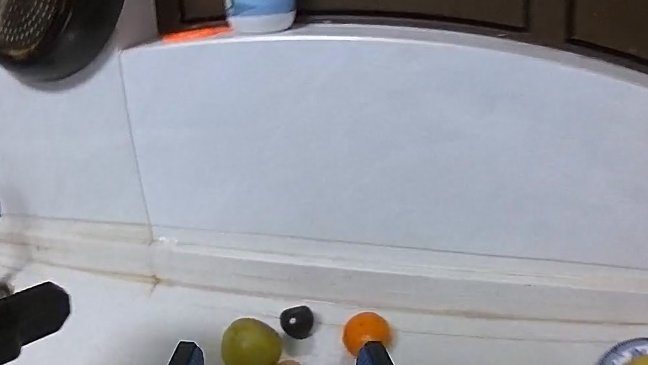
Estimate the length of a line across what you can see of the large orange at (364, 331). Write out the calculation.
True size ≈ 3.9 cm
Edges: (342, 339), (388, 324)
Size in pixels = √((388 − 342)² + (339 − 324)²) = 48 px
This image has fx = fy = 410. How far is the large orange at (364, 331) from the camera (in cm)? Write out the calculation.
Distance = focal length × true size / size in pixels = 410 × 3.9 / 48 = 33.3 cm
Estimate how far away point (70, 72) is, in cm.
32.8
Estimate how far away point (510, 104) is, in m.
0.265
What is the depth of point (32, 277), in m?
0.443
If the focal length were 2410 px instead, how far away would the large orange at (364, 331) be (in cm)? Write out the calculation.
Distance = focal length × true size / size in pixels = 2410 × 3.9 / 48 = 195.8 cm
